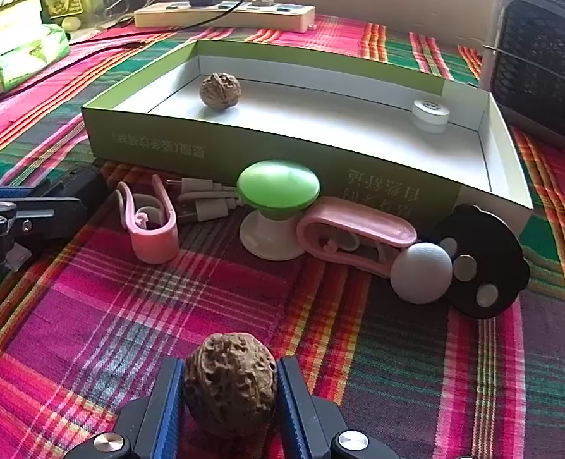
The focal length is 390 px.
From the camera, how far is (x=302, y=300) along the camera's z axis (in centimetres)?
15.3

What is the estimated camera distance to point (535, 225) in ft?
0.658

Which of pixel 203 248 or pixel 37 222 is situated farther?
pixel 203 248

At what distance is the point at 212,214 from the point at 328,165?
0.190 feet

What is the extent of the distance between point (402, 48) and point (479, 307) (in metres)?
0.409

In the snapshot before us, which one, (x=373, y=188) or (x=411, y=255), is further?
(x=373, y=188)

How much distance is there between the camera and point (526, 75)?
26.6 centimetres

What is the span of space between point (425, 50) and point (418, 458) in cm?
48.8

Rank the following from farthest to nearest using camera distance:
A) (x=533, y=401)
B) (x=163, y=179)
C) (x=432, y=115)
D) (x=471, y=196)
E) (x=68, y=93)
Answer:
(x=68, y=93) → (x=432, y=115) → (x=163, y=179) → (x=471, y=196) → (x=533, y=401)

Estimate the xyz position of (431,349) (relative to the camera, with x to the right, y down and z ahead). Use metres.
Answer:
(0.059, 0.045, 0.139)

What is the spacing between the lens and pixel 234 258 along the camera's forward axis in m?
0.167

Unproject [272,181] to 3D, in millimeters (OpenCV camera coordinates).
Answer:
(-4, -20, 158)

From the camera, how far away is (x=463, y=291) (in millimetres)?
148

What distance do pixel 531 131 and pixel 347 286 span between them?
263mm

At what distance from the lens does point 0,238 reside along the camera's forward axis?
0.098 meters

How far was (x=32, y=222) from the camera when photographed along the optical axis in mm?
138

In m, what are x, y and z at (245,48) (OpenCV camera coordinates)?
(-0.026, -0.148, 0.294)

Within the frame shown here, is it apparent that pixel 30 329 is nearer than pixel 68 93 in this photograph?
Yes

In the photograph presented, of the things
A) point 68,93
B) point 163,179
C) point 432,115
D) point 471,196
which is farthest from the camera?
point 68,93

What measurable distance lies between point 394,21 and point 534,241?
1.743 feet

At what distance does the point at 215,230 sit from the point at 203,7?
43.9 centimetres

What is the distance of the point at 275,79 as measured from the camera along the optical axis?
30.3cm

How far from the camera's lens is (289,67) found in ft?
0.963
